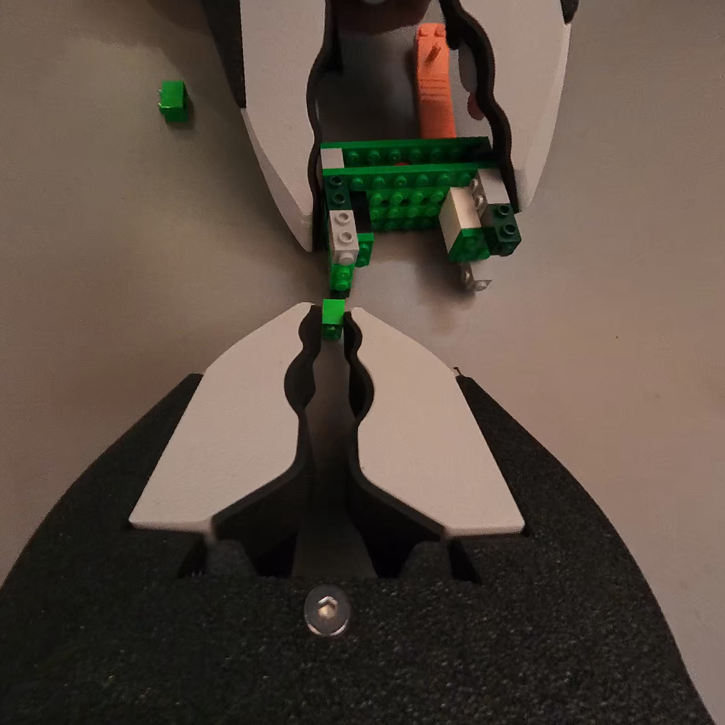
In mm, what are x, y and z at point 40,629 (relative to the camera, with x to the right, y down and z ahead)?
(-42, 34, 49)

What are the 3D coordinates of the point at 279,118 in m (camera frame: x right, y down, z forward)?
(-0.029, -0.083, 0.126)

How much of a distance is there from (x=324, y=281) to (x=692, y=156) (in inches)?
7.50

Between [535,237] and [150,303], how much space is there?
0.549ft

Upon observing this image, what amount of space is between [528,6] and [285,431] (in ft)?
0.455

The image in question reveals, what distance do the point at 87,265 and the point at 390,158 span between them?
0.426ft

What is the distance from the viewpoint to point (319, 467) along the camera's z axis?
0.470ft

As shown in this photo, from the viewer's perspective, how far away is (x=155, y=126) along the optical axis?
170mm

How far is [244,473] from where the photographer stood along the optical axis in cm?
7.1

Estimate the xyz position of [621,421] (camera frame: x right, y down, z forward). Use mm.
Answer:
(98, 22, 161)

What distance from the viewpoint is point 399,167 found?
0.138m

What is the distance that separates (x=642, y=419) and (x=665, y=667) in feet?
0.425

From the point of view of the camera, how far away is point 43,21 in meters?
0.177

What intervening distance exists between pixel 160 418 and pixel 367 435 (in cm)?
4.3

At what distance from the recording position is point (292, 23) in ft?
0.371

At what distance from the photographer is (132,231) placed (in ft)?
0.512

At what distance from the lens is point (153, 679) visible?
0.144ft

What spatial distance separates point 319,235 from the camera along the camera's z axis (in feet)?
0.515
